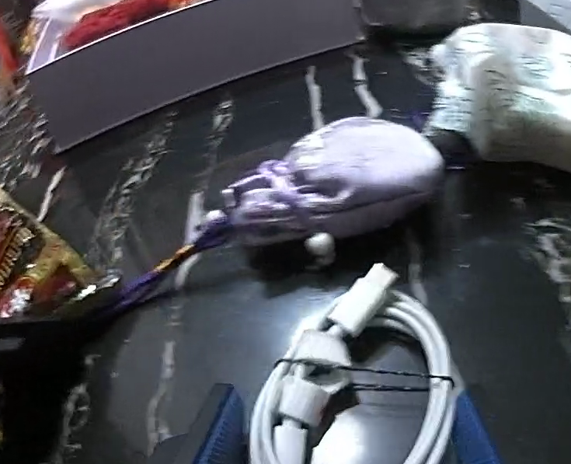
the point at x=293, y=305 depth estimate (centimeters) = 16
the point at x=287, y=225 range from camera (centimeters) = 16
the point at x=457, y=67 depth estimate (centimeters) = 18
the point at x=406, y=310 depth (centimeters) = 14
